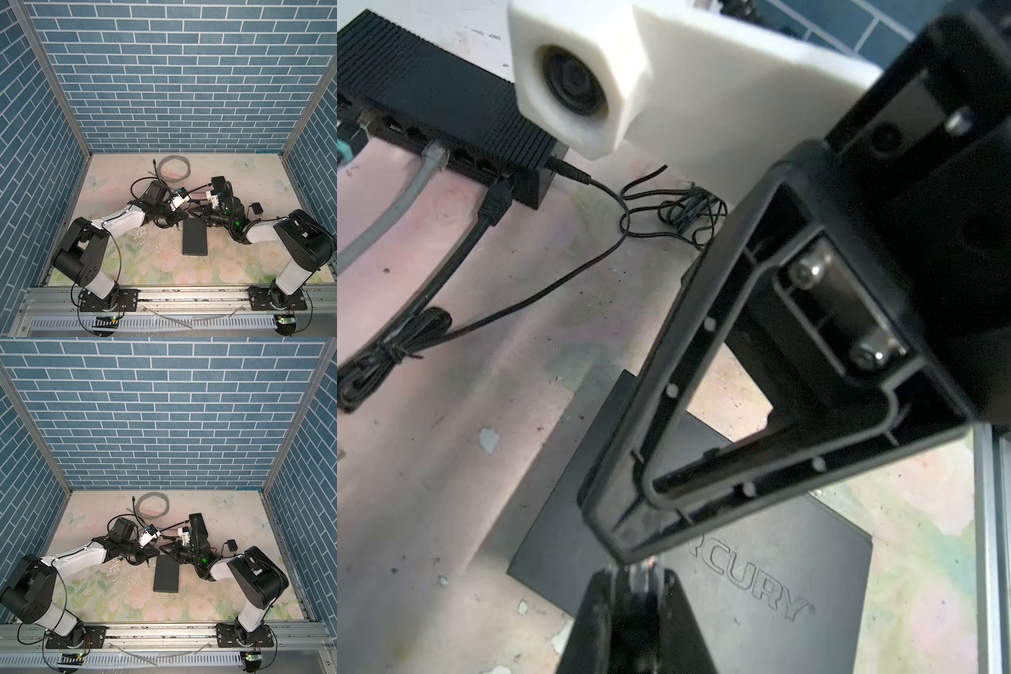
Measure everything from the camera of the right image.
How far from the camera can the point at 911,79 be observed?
2.99 inches

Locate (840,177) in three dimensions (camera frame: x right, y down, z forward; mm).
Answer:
(34, -31, 88)

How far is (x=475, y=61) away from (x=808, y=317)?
33.4 cm

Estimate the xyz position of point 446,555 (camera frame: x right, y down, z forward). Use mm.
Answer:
(-102, 91, 153)

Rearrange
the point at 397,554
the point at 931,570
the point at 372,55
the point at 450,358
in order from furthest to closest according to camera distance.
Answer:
the point at 931,570
the point at 372,55
the point at 450,358
the point at 397,554

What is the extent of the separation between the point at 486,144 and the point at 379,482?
187mm

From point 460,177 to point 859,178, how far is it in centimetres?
24.5

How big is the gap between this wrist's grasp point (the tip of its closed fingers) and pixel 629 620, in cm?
1.6

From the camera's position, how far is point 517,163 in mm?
228

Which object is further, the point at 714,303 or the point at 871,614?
the point at 871,614

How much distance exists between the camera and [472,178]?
0.243 metres

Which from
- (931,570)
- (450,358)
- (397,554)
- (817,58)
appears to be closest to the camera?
(817,58)

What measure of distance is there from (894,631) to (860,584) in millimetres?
55

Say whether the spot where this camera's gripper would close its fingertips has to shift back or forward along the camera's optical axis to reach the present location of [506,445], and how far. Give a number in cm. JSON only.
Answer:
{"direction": "forward", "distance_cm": 9.3}

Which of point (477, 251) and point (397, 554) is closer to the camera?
point (397, 554)

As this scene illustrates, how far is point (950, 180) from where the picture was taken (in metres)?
0.071

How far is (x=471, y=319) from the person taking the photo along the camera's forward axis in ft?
0.667

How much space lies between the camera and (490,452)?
0.585 ft

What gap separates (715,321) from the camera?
8.4 centimetres

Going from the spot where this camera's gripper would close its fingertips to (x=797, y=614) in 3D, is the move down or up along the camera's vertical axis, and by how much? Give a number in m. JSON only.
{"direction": "down", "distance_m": 0.071}

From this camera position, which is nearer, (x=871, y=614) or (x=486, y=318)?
(x=486, y=318)

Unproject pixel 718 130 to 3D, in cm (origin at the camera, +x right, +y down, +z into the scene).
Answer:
(1.1, -5.0, 10.4)

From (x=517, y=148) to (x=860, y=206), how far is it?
0.710ft

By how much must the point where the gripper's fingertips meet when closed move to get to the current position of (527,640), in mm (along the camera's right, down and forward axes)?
(-53, 68, 63)

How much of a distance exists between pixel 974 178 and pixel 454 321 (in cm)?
21.6

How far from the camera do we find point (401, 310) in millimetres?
182

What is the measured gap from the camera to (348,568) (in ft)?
0.449
